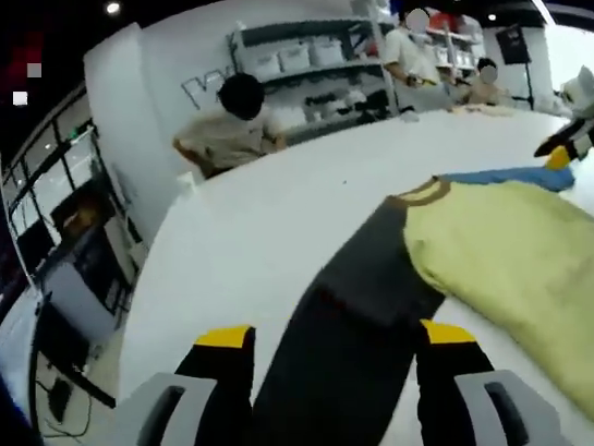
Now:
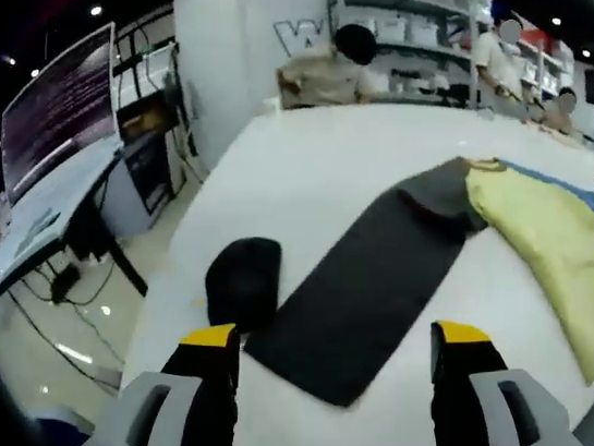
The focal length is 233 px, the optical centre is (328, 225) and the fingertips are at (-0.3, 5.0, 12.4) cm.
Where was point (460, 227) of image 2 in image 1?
[407, 322]
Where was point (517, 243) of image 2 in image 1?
[486, 310]
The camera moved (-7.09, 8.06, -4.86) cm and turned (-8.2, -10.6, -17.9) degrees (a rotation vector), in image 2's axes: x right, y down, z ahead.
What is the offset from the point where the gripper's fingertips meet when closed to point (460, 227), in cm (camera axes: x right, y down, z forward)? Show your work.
In image 1: (407, 322)
Lens distortion: too large to triangulate
Depth ≈ 23.3 cm
Right of the camera ≈ 15.0 cm
Down from the camera ≈ 0.2 cm
Offset = (right, down, depth) − fingertips = (15.0, 0.2, 23.3) − (-0.3, 5.0, 12.4) = (15.3, -4.8, 10.9) cm
Would the fingertips close on that exact spot? no
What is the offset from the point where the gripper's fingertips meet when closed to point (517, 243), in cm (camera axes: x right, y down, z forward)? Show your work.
In image 1: (486, 310)
Lens distortion: too large to triangulate
Depth ≈ 20.4 cm
Right of the camera ≈ 22.0 cm
Down from the camera ≈ 2.1 cm
Offset = (right, down, depth) − fingertips = (22.0, 2.1, 20.4) − (-0.3, 5.0, 12.4) = (22.3, -2.9, 8.0) cm
Would the fingertips close on that exact spot? no
